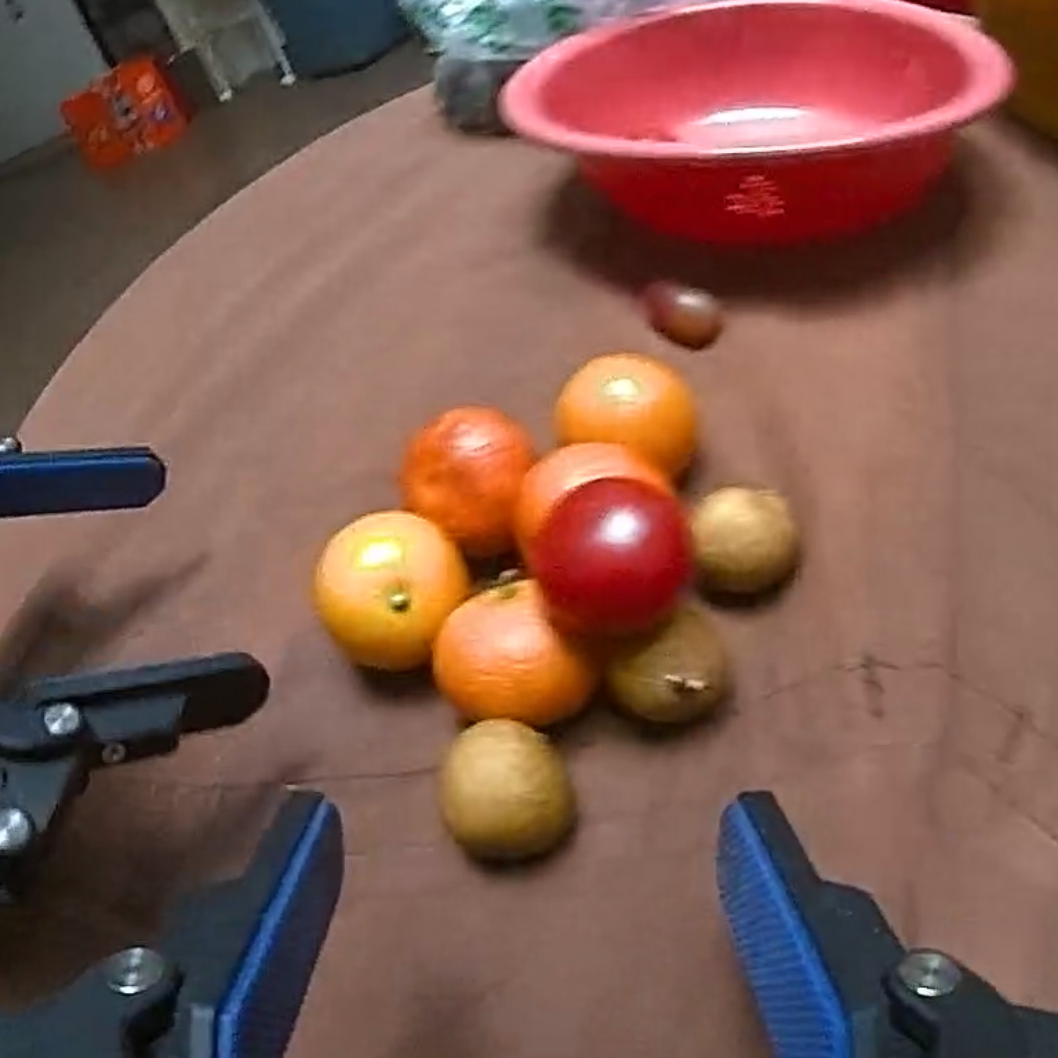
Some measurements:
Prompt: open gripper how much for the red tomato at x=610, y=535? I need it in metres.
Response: 0.030 m

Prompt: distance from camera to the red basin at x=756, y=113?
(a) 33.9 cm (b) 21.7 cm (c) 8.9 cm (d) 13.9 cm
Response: a

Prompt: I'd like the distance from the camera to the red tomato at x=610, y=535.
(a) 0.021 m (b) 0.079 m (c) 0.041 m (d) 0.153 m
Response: d

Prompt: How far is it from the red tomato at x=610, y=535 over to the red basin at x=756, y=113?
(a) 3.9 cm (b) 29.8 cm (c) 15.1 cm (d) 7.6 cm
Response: b

